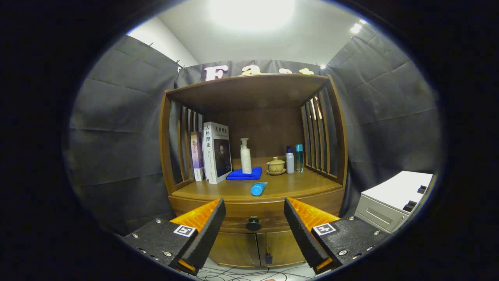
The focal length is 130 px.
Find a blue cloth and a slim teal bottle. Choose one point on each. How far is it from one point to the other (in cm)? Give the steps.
Blue cloth: at (236, 176), depth ≈ 50.2 cm
Slim teal bottle: at (298, 147), depth ≈ 54.1 cm
Difference in the image plane ≈ 30.1 cm
Depth difference = 54.1 - 50.2 = 3.9 cm
Distance = √(difference in the image plane² + depth difference²) = √(30.1² + 3.9²) = 30.4 cm
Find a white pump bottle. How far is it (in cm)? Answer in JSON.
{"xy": [245, 150], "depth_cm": 55.1}
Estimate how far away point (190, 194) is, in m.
0.339
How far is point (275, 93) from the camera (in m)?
0.443
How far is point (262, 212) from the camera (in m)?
0.289
